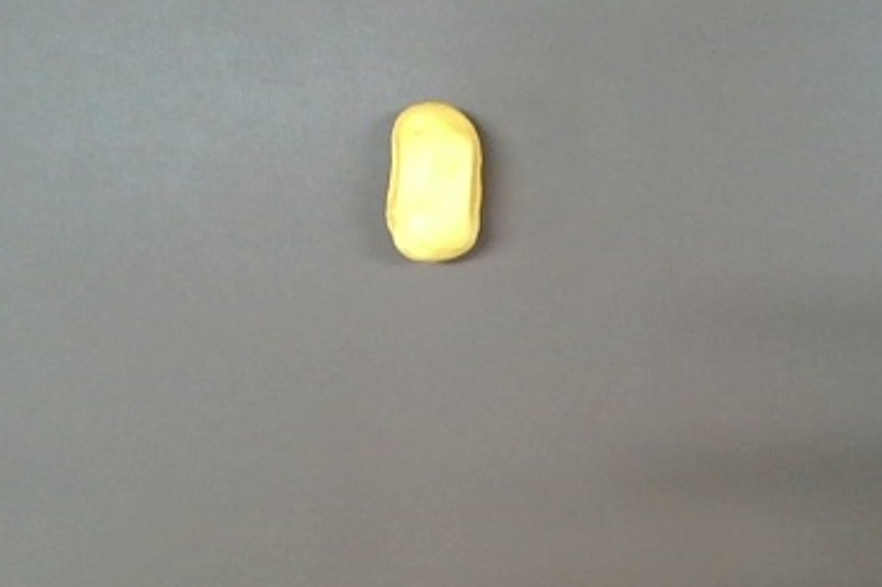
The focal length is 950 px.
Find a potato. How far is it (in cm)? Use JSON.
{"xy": [434, 183], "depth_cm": 54.6}
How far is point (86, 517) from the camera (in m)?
0.653
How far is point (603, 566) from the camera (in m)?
0.643
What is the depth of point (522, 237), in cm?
59.7
